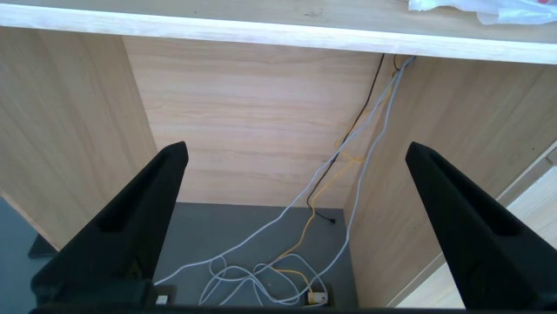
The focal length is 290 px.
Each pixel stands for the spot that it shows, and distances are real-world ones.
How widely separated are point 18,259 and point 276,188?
92.0 centimetres

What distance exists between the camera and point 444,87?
23.91 inches

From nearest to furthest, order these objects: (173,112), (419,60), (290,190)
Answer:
(419,60), (173,112), (290,190)

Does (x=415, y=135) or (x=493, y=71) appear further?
(x=415, y=135)

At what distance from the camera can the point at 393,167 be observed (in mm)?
805

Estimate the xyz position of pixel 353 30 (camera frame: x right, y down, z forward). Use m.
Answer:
(0.059, -0.108, 0.236)

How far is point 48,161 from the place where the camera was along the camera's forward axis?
53.1cm

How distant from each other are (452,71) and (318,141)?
1.505ft

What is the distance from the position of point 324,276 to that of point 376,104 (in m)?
0.621

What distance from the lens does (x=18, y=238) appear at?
3.538 feet

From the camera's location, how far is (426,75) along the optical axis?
671mm

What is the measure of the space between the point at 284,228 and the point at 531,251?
1.109 meters

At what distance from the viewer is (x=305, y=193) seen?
116.1 centimetres

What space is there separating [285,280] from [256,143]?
48.7 cm

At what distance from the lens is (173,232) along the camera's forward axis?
114.2cm

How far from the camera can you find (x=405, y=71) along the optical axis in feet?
2.494

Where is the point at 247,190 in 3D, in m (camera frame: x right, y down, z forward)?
(-0.125, 0.098, 1.162)

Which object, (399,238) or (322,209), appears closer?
(399,238)

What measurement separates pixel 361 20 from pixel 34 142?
1.788ft

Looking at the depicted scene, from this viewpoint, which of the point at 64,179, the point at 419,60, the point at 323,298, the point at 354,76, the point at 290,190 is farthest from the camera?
the point at 290,190

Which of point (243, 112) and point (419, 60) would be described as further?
point (243, 112)

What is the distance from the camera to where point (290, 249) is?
1.112 metres

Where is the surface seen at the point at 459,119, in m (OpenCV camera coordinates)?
(0.337, -0.088, 0.560)
